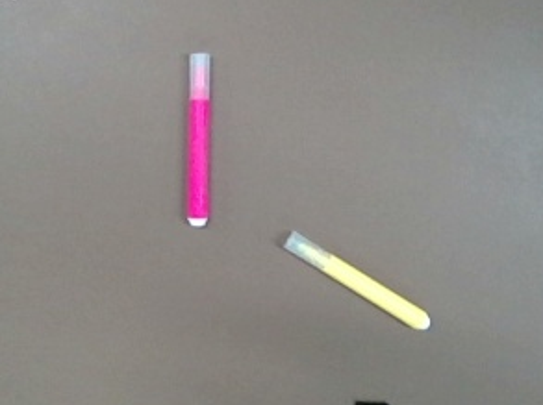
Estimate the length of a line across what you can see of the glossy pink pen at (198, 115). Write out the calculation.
Real span ≈ 13.2 cm
Edges: (198, 54), (198, 226)
Apparent span = 226 - 54 = 172 px
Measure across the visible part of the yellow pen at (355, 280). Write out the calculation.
Real span ≈ 13.5 cm
Edges: (287, 238), (429, 326)
Apparent span = sqrt((429 - 287)^2 + (326 - 238)^2) = 167 px
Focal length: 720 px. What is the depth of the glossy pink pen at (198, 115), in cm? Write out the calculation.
Depth = focal length * real span / apparent span = 720 * 13.2 / 172 = 55.3 cm
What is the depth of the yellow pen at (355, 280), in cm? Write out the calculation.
Depth = focal length * real span / apparent span = 720 * 13.5 / 167 = 58.2 cm
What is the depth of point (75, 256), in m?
0.56
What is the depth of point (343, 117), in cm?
56.5
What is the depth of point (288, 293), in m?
0.57
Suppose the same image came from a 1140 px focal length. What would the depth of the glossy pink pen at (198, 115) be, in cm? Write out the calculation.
Depth = focal length * real span / apparent span = 1140 * 13.2 / 172 = 87.5 cm
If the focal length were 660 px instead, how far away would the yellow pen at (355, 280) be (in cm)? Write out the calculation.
Depth = focal length * real span / apparent span = 660 * 13.5 / 167 = 53.4 cm
